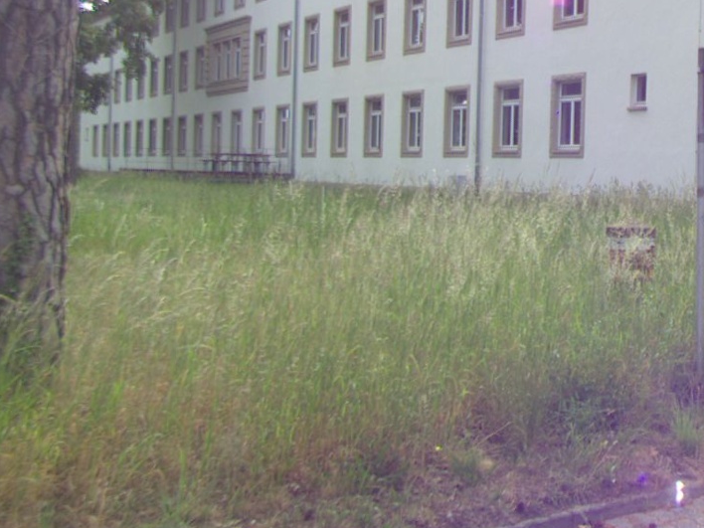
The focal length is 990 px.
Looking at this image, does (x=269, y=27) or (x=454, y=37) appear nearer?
(x=454, y=37)

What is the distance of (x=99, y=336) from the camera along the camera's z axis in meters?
4.61

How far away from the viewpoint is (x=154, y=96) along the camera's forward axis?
62.7 m

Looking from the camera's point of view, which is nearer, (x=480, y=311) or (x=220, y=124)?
(x=480, y=311)

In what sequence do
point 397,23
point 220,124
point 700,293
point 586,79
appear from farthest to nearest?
point 220,124, point 397,23, point 586,79, point 700,293

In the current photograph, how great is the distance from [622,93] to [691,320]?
20.2 metres

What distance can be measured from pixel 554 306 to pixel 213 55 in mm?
50005

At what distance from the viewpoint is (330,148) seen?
40444mm

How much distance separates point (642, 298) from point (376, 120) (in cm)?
3177

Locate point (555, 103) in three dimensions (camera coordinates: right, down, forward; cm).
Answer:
(563, -429, 2702)

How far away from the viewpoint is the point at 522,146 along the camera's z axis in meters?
28.4

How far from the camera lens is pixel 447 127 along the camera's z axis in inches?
1276

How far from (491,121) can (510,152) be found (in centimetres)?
143

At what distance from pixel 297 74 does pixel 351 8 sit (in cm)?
558

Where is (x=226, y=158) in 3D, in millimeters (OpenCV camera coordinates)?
(-5996, -5127, 51548)

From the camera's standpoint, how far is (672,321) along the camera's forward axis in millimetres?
5463

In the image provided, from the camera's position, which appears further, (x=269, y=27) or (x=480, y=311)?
(x=269, y=27)

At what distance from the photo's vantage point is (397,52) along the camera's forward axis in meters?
35.3

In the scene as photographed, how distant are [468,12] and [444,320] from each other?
1045 inches

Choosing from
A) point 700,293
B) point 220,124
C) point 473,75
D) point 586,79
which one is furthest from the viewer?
point 220,124

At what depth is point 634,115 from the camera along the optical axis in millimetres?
23998

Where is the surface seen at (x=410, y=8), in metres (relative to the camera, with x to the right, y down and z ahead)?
(2.04, -8.68, 34.73)

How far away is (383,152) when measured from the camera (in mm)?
36395
